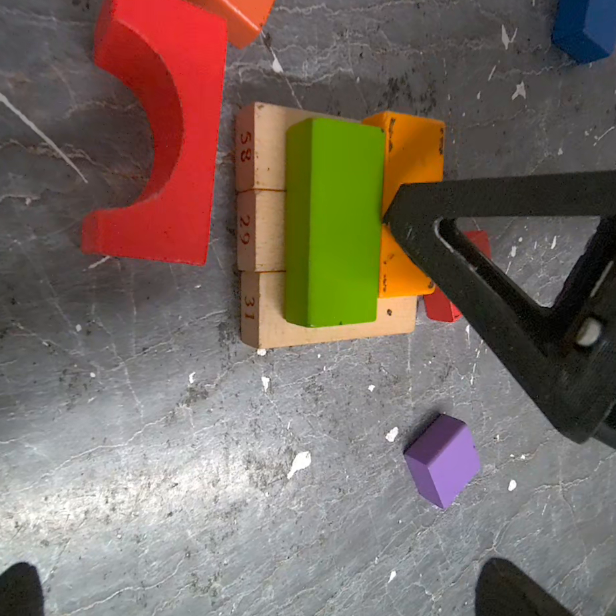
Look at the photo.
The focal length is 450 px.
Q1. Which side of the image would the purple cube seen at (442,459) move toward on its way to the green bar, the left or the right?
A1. left

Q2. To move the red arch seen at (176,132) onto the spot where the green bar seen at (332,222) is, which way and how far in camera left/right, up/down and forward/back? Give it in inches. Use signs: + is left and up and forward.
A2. (-1.8, -0.7, +0.9)

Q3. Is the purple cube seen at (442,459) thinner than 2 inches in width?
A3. yes

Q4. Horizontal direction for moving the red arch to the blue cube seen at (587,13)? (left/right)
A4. right

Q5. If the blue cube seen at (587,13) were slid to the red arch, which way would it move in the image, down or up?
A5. down

